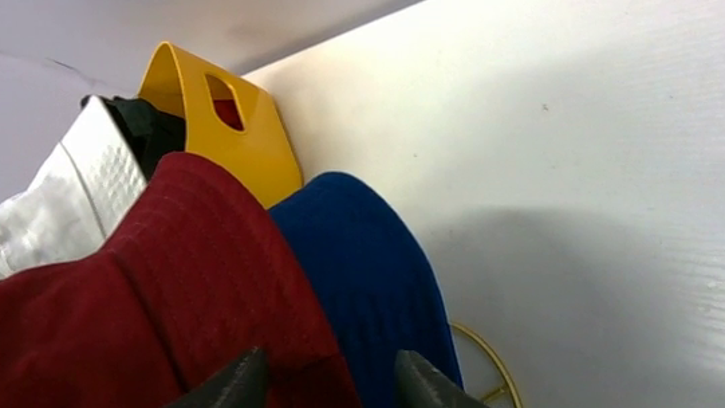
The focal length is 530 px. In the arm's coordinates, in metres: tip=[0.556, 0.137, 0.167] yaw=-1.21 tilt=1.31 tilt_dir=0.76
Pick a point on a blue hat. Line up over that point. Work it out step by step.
Blue hat: at (367, 270)
Where the gripper would land: (610, 369)
Gap right in the picture ~ -0.013 m
Gap up in the picture ~ 0.030 m
Picture right, in the arm's axes = (cos(yaw), sin(yaw)) = (cos(-1.21), sin(-1.21)) = (0.353, -0.936)
Picture up, in the arm's axes = (-sin(yaw), cos(yaw)) = (0.936, 0.353)
Move = gap right * picture right + gap up * picture up = -0.013 * (0.353, -0.936) + 0.030 * (0.936, 0.353) = (0.023, 0.023) m
New position = tip + move = (0.556, 0.137) + (0.023, 0.023) = (0.579, 0.160) m
Distance to move = sqrt(0.023**2 + 0.023**2) = 0.033 m
Lined up already (within 0.02 m)? 0.033 >= 0.02, so no
